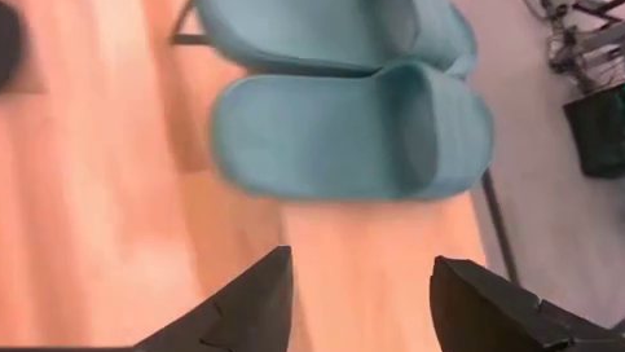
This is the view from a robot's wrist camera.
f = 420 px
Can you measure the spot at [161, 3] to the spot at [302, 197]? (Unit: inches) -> 11.7
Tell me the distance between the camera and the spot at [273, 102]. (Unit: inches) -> 10.8
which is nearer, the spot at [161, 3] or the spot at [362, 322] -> spot at [362, 322]
